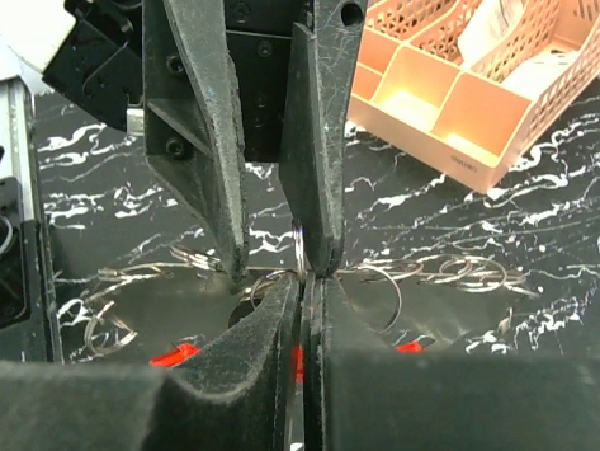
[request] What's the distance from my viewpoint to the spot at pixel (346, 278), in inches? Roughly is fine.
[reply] 18 in
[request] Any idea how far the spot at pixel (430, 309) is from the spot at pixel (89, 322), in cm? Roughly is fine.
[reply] 31 cm
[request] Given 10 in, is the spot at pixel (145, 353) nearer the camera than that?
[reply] no
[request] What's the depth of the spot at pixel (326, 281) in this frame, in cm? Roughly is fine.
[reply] 13 cm
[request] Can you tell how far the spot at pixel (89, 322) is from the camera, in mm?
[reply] 459 mm
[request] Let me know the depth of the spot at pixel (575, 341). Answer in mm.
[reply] 409 mm
